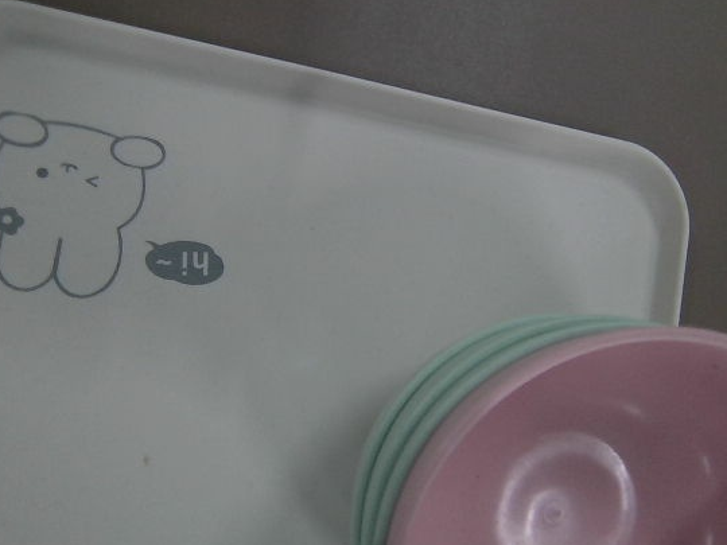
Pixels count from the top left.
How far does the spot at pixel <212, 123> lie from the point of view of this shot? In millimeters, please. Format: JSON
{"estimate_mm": 234}

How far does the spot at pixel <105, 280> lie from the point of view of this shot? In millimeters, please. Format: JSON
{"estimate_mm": 223}

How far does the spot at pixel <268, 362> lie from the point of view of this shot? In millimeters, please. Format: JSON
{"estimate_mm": 234}

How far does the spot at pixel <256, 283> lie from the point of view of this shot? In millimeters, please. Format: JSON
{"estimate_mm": 235}

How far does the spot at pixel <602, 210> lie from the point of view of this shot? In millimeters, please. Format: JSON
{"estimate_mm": 268}

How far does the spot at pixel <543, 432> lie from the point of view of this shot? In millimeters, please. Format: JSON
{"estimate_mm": 206}

